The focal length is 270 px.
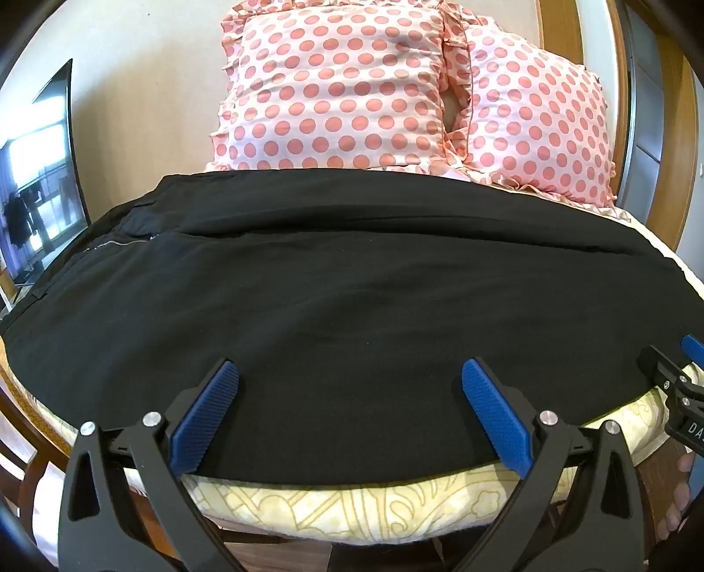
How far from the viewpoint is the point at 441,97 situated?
0.461 m

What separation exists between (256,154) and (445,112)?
1.336 feet

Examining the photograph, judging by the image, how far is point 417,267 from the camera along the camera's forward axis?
7.12 inches

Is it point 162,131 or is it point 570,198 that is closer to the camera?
point 570,198

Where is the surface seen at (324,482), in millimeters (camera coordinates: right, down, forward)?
(-9, 67, 76)

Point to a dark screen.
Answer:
(40, 185)

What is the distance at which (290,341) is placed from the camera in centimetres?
12.8

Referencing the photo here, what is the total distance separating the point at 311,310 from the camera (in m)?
0.145

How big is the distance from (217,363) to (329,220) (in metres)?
0.161

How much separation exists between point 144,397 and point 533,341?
0.667ft

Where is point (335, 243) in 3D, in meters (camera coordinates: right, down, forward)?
(-0.012, -0.035, 0.212)

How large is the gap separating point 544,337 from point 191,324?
7.97 inches

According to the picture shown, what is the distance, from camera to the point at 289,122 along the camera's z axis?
0.403 meters

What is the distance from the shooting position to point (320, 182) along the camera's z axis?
13.36 inches

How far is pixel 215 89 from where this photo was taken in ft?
1.493

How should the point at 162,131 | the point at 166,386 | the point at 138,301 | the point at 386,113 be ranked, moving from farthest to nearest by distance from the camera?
the point at 162,131, the point at 386,113, the point at 138,301, the point at 166,386

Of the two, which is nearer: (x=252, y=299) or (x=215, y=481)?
(x=215, y=481)

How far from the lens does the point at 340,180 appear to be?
34.2cm
